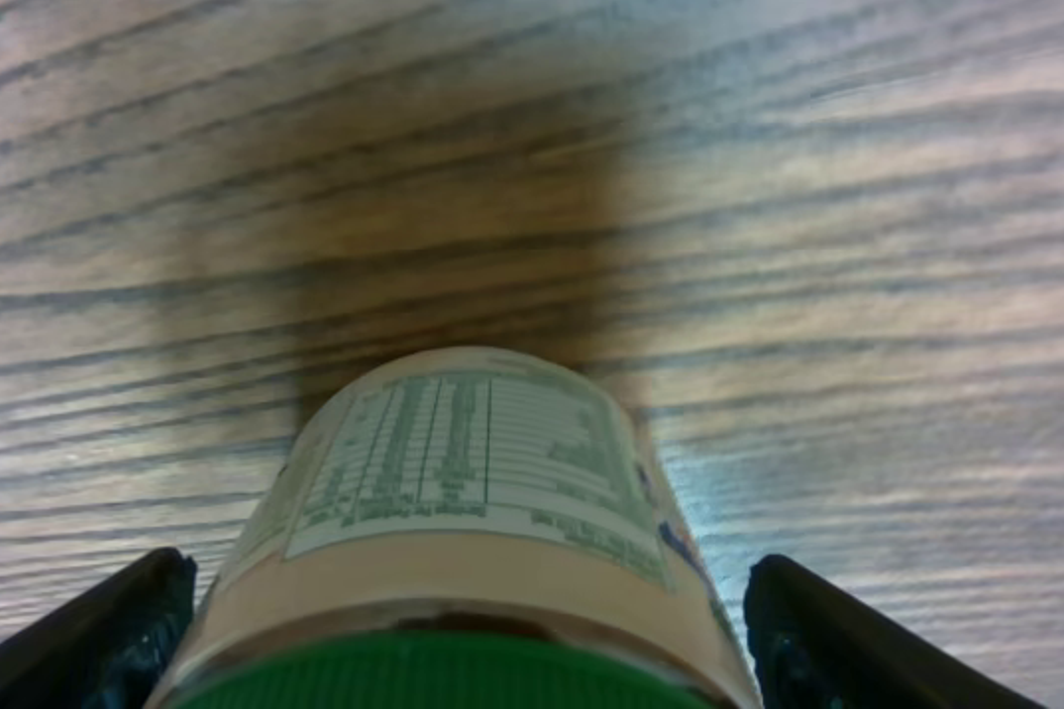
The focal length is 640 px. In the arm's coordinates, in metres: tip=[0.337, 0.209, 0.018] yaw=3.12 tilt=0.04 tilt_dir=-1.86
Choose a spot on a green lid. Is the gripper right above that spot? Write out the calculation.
Green lid: pixel (421, 670)
Spot straight below the gripper: (485, 491)
Gap right in the picture ≈ -0.006 m
Gap up in the picture ≈ 0.022 m, after correcting for the viewing angle (in raw pixels, the point is below the landing spot)
Picture right, in the arm's axes = (cos(yaw), sin(yaw)) = (cos(3.12), sin(3.12)) = (-1.000, 0.022)
Picture up, in the arm's axes = (-sin(yaw), cos(yaw)) = (-0.022, -1.000)
Move = gap right × picture right + gap up × picture up = -0.006 × (-1.000, 0.022) + 0.022 × (-0.022, -1.000) = (0.006, -0.022) m
Target = tip + move = (0.337, 0.209) + (0.006, -0.022) = (0.343, 0.187) m
Distance to move = √(0.006² + (-0.022)²) = 0.023 m
Lined up (within 0.02 m)? 0.023 ≥ 0.02, so no
